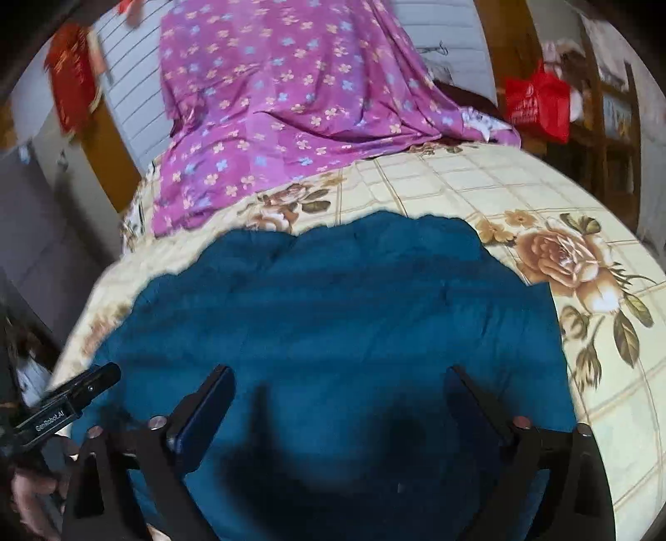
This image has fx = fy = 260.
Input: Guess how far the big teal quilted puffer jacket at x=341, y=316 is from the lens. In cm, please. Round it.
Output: 17 centimeters
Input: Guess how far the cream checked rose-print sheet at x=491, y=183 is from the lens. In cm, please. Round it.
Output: 37 centimeters
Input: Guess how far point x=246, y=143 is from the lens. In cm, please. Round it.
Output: 68 centimeters
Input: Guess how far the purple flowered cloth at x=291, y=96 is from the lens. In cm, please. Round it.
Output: 68 centimeters
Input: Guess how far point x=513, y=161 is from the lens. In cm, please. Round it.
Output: 43 centimeters
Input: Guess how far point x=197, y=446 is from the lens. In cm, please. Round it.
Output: 7 centimeters
